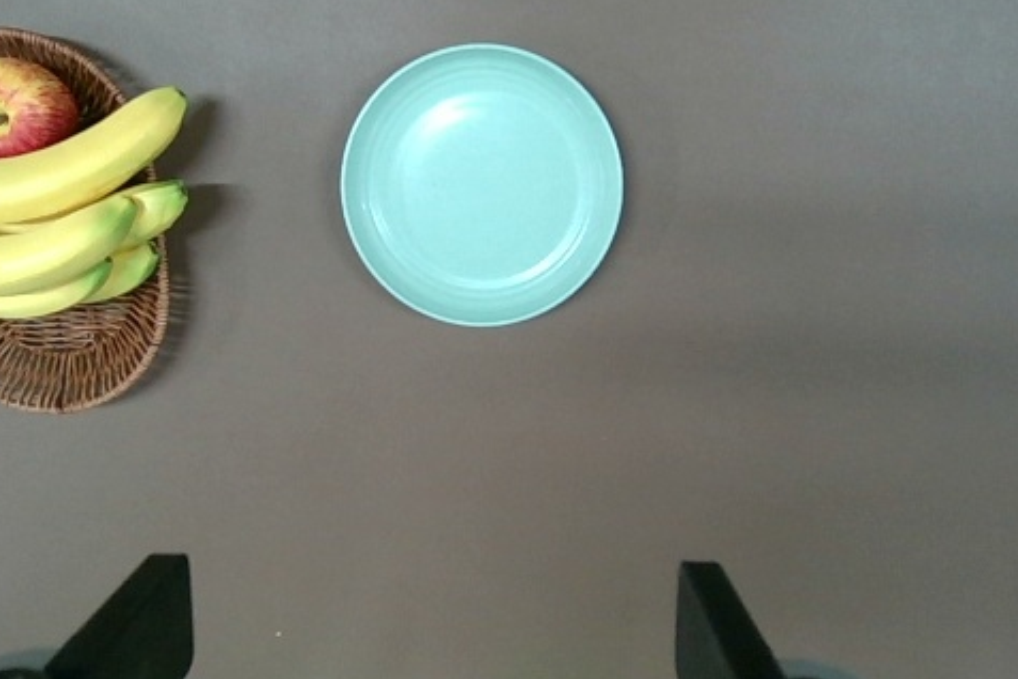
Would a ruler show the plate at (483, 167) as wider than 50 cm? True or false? false
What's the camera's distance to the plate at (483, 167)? 0.601 m
